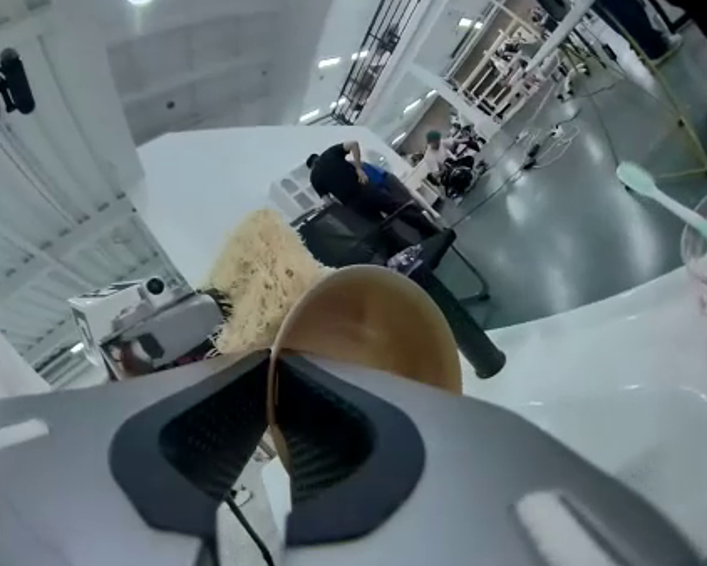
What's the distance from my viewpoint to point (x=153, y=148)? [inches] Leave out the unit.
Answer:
93.8
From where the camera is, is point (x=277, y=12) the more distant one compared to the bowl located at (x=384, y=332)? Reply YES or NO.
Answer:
YES.
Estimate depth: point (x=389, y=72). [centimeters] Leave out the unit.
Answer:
489.2
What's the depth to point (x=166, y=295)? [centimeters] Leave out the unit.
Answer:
19.9
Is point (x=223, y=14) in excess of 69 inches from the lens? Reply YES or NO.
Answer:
YES.
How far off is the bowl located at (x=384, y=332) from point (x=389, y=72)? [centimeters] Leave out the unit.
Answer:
686.6
